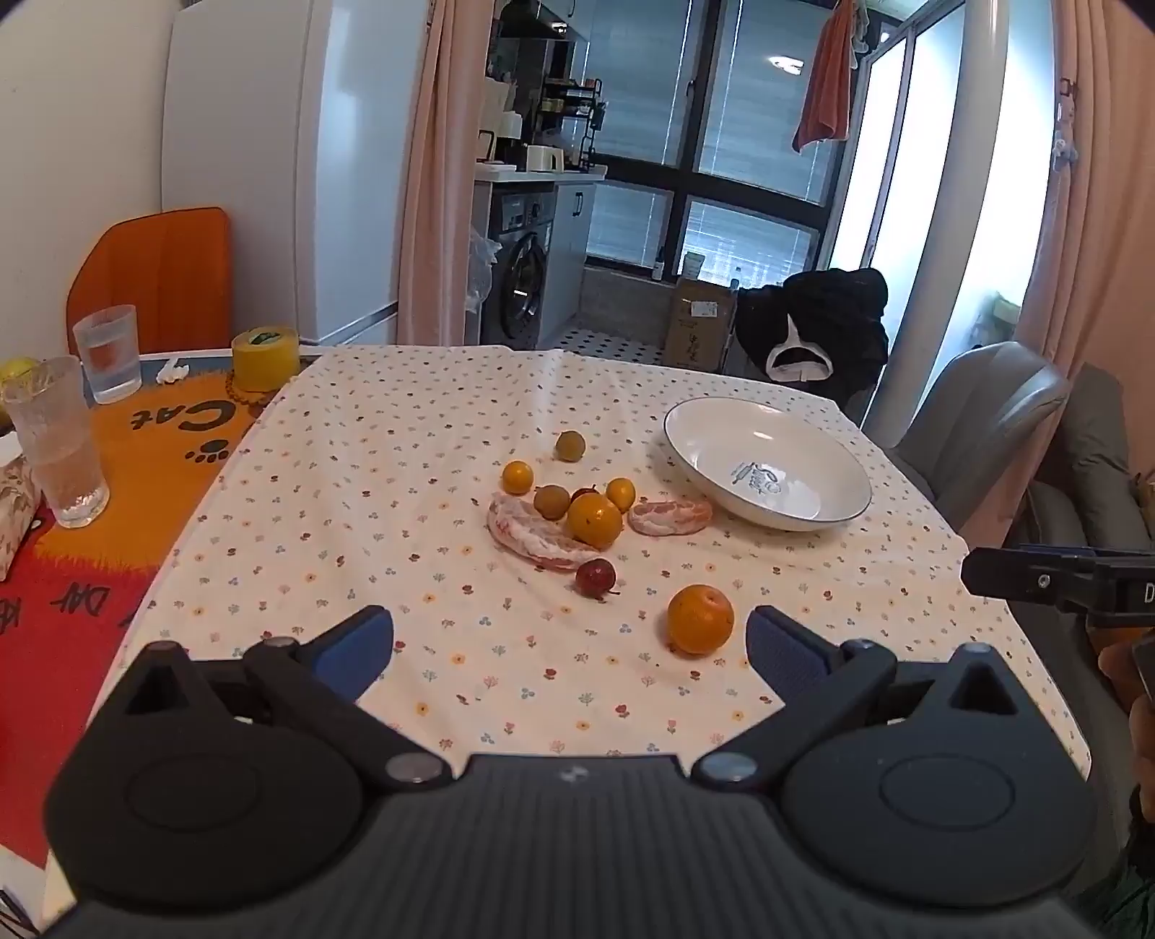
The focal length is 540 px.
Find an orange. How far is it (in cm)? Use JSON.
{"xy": [699, 614], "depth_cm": 30.3}
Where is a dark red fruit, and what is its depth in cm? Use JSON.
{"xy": [595, 578], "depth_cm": 33.5}
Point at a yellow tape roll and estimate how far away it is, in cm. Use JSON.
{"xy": [266, 353], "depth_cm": 49.2}
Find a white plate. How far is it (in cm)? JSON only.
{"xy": [759, 461], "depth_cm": 51.5}
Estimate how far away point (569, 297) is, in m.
2.713
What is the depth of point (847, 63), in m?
1.422
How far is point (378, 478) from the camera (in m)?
0.408
